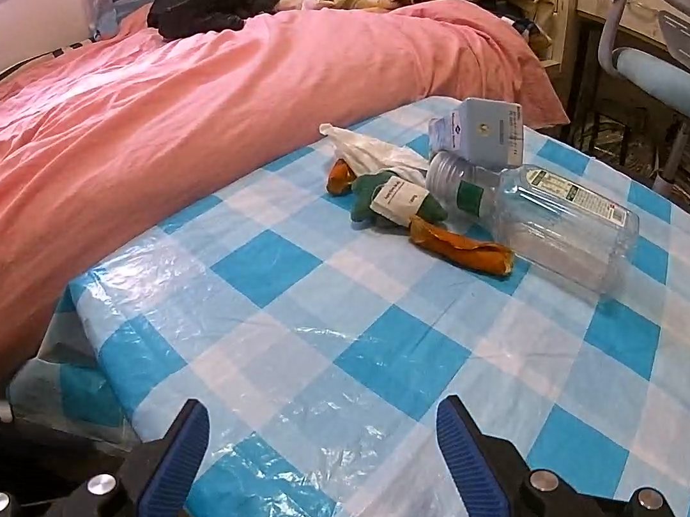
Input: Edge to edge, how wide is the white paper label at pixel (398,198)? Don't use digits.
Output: three centimetres
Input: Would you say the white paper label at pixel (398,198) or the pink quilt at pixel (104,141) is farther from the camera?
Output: the pink quilt
